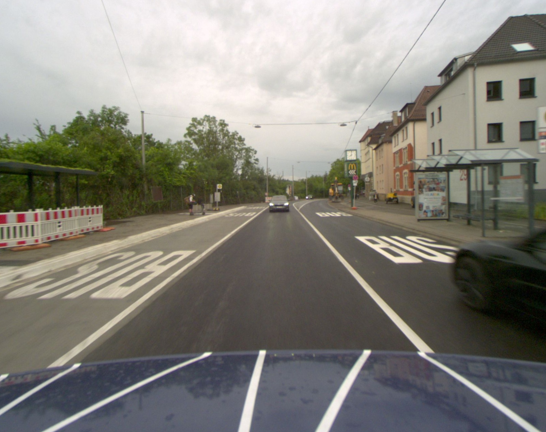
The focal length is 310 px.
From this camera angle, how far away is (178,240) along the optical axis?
11.6 m

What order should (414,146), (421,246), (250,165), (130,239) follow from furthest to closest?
(250,165)
(414,146)
(130,239)
(421,246)

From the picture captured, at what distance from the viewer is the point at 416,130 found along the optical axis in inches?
1405

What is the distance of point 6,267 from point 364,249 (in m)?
8.87

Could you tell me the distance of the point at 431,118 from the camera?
29520 mm

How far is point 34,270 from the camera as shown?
21.5 ft

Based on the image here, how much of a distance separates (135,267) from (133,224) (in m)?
10.3

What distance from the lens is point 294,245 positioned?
33.0 ft

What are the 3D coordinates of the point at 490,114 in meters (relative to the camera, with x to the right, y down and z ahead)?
(14.62, -6.83, 20.95)

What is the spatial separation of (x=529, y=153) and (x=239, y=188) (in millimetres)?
37374

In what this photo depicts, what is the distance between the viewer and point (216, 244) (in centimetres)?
1055

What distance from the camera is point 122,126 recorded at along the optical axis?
32.2 metres

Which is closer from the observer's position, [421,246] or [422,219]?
[421,246]

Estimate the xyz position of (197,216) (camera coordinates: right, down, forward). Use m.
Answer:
(-5.58, -0.01, 22.54)

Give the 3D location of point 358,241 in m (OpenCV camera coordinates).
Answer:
(2.87, 0.82, 10.69)

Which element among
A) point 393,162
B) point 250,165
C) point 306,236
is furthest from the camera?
point 250,165

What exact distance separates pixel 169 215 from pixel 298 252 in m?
17.2

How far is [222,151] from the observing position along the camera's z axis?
46.4m

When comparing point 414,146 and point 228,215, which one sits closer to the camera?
point 228,215

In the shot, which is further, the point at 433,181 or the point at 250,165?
the point at 250,165

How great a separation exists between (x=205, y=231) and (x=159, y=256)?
5.81 meters

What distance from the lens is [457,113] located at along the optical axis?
23.3 m

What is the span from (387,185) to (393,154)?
5336mm
